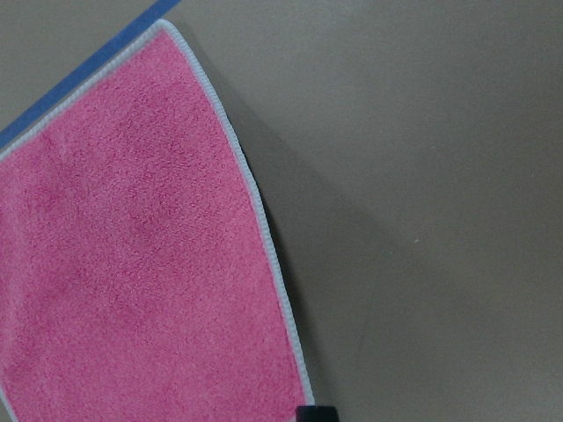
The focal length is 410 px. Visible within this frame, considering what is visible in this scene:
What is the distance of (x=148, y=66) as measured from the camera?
25.8 centimetres

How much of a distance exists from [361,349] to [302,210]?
0.281ft

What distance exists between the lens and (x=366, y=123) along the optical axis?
22.9 centimetres

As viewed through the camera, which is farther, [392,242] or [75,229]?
[75,229]

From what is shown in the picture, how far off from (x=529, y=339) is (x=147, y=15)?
0.292 meters

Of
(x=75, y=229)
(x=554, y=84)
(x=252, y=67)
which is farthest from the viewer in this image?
(x=75, y=229)

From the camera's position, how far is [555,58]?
0.678 feet

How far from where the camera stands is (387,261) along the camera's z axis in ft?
0.744

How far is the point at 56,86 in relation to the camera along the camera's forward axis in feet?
0.897

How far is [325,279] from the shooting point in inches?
9.22

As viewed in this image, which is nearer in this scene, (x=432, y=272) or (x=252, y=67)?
(x=432, y=272)

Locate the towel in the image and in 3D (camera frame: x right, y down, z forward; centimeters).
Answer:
(133, 265), at (-9.4, 3.5, 25.7)

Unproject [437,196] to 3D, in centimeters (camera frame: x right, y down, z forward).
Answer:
(8.5, -0.7, 22.0)

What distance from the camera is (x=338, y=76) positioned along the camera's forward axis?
232 millimetres

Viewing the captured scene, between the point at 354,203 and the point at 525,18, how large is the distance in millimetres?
130

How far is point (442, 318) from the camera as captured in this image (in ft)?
0.723

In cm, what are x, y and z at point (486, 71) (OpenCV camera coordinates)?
(10.8, -7.3, 21.4)

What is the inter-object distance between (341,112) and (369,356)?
0.140 metres
